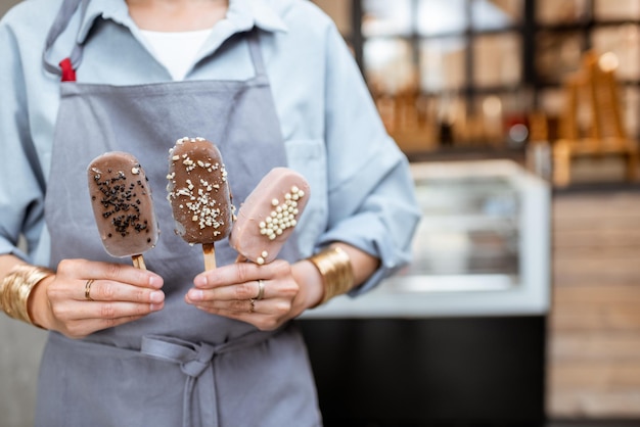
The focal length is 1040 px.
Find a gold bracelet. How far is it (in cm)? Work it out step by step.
Position in the image: (333, 272)
Endpoints: (329, 247), (337, 294)
Size in pixels = √((337 - 329)² + (294 - 247)²) = 48 px
Real size ≈ 6.1 cm
Depth = focal length · real size / size in pixels = 1040 · 6.1 / 48 = 132.2 cm
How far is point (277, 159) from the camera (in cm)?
128.9
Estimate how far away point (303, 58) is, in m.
1.340
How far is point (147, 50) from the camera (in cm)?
125.7
